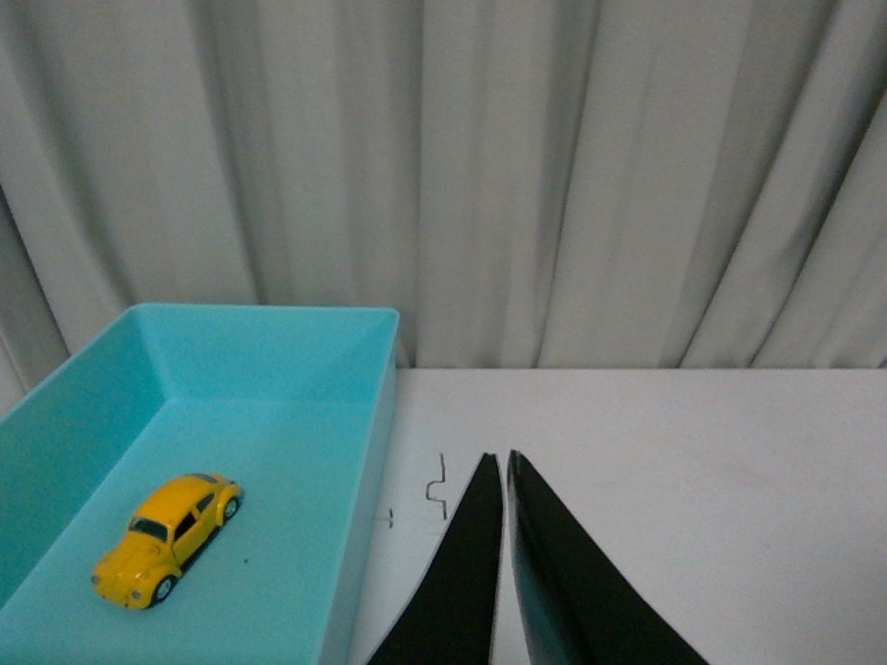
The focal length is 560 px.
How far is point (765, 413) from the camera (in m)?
0.524
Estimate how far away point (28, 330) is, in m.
0.522
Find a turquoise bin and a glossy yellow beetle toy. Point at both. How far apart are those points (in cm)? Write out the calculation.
Turquoise bin: pixel (272, 398), depth ≈ 52.2 cm
Glossy yellow beetle toy: pixel (186, 511), depth ≈ 35.6 cm
Difference in the image plane ≈ 5.7 cm
Depth difference = 52.2 - 35.6 = 16.6 cm
Straight-line distance = √(difference in the image plane² + depth difference²) = √(5.7² + 16.6²) = 17.6 cm
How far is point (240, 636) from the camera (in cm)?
32.9
